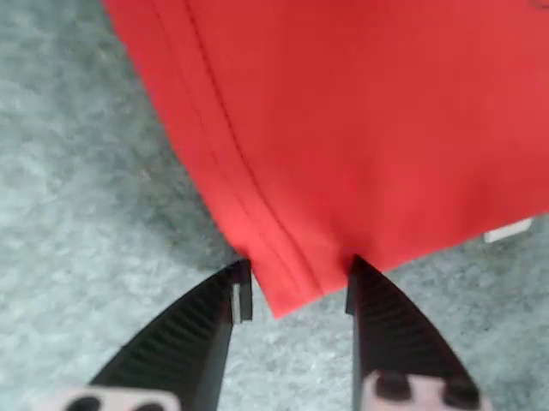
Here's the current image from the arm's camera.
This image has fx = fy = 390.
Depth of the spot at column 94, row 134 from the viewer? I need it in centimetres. 9.4 centimetres
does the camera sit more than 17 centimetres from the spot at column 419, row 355 No
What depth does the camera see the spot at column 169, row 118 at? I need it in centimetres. 9.4 centimetres
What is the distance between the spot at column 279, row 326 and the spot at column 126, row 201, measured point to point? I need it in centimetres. 7.4 centimetres
